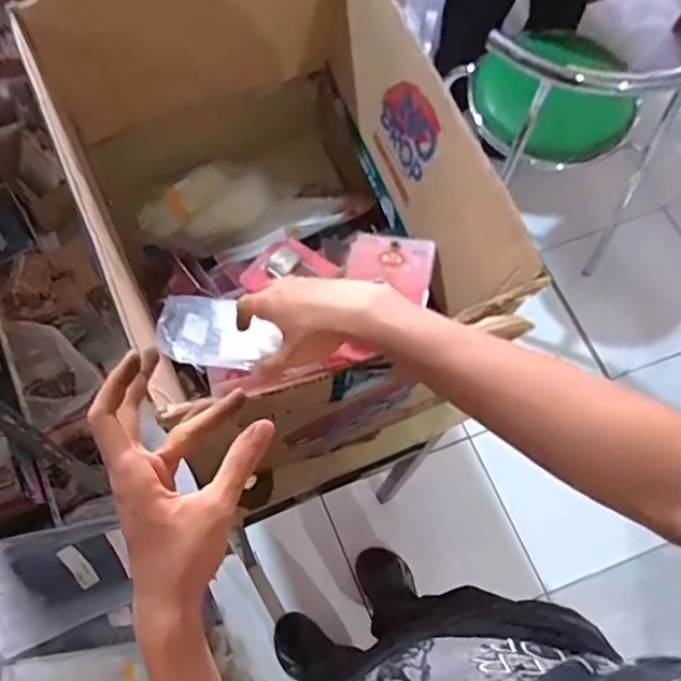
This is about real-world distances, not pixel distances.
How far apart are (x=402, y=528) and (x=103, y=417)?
1.258 meters

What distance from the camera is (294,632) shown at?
4.361ft

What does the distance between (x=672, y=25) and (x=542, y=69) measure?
1.443 metres

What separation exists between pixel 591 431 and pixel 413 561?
1.204m

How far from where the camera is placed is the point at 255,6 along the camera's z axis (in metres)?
0.707

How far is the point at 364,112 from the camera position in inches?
28.83

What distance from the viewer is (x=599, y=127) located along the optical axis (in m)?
1.474

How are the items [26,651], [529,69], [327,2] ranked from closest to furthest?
[26,651]
[327,2]
[529,69]

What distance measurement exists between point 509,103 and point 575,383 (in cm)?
117.0

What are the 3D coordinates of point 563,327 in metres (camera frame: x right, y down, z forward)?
(0.570, -0.022, 1.682)

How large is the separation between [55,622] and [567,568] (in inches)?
49.95

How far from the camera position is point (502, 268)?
1.893ft

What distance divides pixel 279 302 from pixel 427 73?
0.273 metres

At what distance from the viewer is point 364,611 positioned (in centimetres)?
134.9

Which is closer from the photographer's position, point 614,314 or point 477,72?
point 477,72

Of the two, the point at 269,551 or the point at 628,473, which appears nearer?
the point at 628,473

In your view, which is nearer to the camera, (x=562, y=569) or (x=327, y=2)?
(x=327, y=2)

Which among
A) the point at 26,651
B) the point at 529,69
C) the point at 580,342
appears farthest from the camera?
the point at 580,342

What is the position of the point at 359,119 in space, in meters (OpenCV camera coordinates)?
(0.018, -0.245, 0.742)

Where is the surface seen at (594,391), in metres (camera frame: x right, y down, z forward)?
(0.147, 0.032, 0.376)

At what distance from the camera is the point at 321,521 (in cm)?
144.6

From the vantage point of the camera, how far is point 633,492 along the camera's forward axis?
1.204ft

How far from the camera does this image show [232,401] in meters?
0.392
